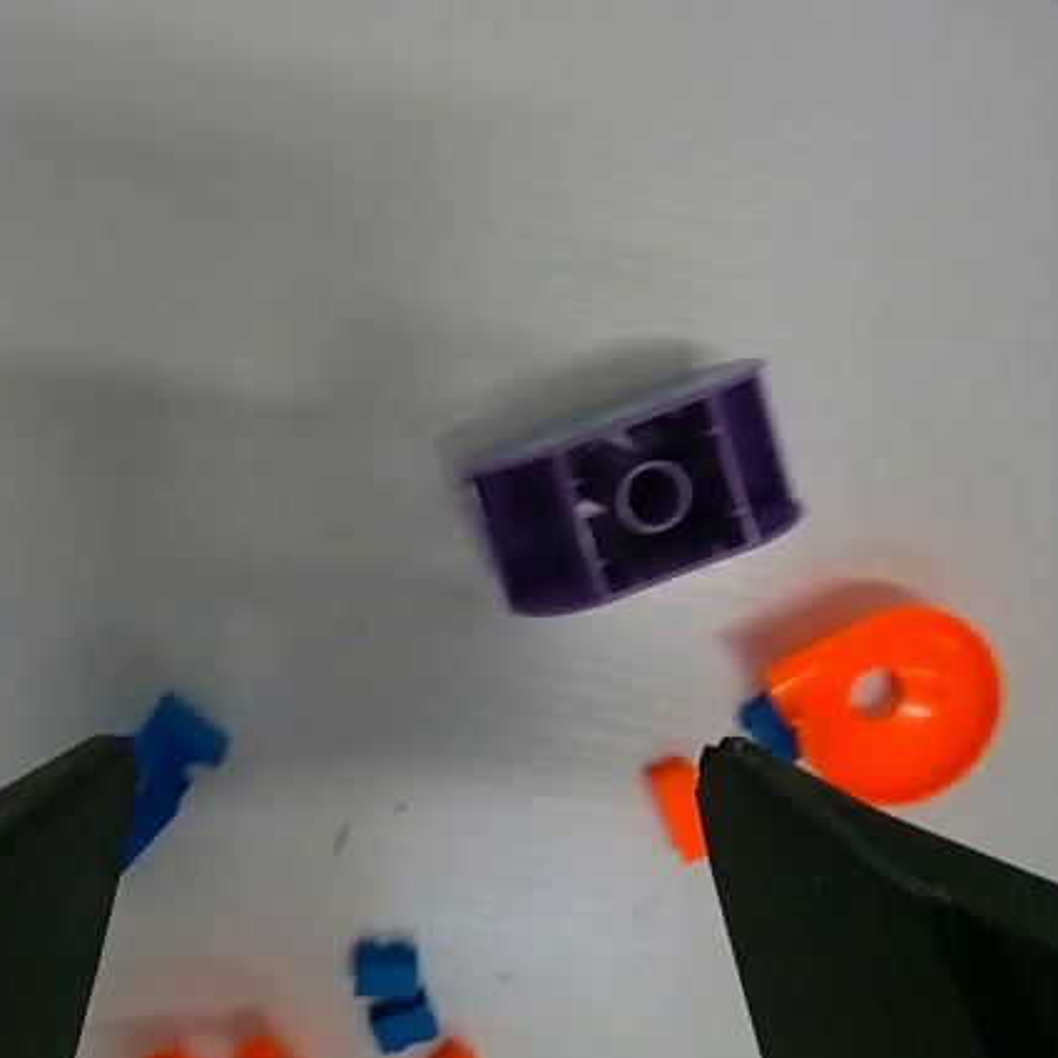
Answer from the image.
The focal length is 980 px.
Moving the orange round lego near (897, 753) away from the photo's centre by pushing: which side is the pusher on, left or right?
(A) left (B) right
A
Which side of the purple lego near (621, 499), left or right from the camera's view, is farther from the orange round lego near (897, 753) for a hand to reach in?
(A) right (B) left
B
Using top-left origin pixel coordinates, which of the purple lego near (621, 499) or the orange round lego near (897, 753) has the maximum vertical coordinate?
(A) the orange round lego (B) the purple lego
A
